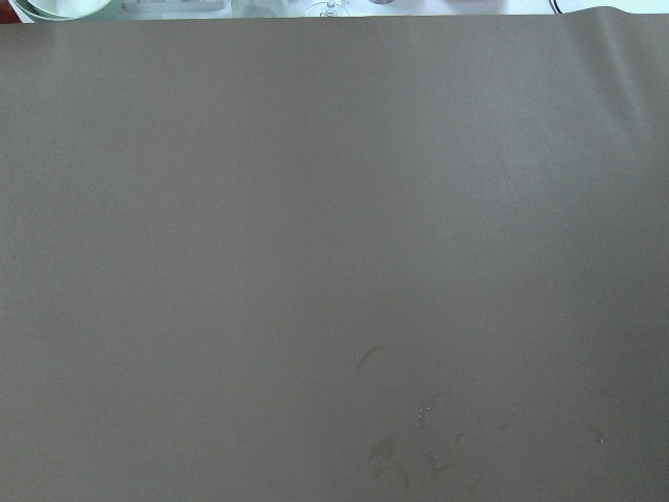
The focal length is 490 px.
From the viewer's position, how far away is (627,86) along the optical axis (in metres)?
0.554

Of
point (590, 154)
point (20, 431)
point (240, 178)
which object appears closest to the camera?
point (20, 431)

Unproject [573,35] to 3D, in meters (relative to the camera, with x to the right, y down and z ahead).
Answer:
(0.281, -0.258, 0.571)

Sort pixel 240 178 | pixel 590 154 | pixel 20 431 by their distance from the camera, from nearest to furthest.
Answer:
pixel 20 431
pixel 240 178
pixel 590 154

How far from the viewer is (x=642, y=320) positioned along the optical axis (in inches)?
18.25

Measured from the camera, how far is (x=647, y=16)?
0.594 m

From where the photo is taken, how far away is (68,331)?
1.344 feet

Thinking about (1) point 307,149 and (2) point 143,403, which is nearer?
(2) point 143,403

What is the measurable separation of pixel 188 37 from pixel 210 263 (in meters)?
0.255

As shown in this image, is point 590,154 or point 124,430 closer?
point 124,430

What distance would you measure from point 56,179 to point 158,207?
9.8 centimetres

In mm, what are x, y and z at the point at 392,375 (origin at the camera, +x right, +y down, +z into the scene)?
(50, 107, 424)

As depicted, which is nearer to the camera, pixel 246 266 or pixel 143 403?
pixel 143 403

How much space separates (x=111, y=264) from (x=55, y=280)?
4.7 centimetres

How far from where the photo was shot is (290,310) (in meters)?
0.434

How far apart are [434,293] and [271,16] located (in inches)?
16.25

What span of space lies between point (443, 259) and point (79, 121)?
0.377 m

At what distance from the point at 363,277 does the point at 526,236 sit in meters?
0.170

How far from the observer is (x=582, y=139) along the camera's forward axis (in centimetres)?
52.4

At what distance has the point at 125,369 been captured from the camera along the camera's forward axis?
1.327 ft

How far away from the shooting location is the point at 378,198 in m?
0.478

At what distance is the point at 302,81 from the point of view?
0.514 m

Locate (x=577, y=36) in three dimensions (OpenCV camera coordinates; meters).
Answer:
(0.286, -0.257, 0.571)
